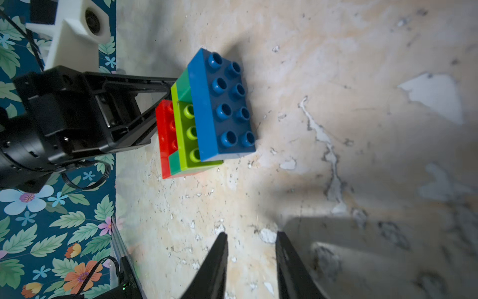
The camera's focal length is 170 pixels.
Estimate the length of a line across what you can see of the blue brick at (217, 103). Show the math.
Actual size ~ 3.4 cm
Edges: (193, 107), (245, 99)
Size in pixels = sqrt((245 - 193)**2 + (107 - 99)**2) = 53 px
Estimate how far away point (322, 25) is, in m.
0.083
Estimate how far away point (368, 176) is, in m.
0.071
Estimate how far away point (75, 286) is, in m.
0.543
